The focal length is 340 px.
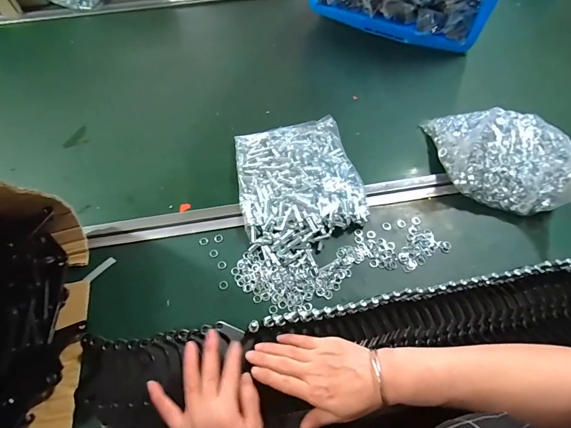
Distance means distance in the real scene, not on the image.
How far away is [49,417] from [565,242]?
801 millimetres

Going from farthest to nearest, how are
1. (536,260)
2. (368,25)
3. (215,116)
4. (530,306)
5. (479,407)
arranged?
(368,25)
(215,116)
(536,260)
(530,306)
(479,407)

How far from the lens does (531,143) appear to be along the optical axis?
0.540 m

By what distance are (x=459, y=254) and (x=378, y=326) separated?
0.583ft

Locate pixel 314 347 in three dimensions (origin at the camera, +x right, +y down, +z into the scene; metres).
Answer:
(0.034, 0.160, 0.404)

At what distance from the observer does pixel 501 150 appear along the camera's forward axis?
53.7 cm

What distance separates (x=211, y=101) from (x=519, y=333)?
0.657m

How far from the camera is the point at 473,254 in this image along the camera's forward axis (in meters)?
0.513

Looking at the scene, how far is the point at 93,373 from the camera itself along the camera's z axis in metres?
0.432

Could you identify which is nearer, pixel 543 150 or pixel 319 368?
pixel 319 368

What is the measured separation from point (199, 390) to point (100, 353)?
0.491 feet

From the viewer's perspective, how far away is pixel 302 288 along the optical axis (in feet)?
1.595

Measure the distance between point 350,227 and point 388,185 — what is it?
0.106 meters

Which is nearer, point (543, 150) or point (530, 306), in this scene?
point (530, 306)

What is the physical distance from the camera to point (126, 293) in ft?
1.615

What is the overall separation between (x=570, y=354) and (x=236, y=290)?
15.29 inches

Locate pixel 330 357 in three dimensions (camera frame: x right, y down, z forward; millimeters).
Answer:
(52, 166, 392)

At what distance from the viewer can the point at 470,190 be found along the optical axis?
21.12 inches

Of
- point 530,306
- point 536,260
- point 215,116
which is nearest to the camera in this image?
point 530,306

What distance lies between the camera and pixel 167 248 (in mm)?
524

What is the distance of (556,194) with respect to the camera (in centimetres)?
52.3

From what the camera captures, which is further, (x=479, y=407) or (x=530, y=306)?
(x=530, y=306)

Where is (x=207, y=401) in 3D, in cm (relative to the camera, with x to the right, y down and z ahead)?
(-8.6, 20.6, 37.2)
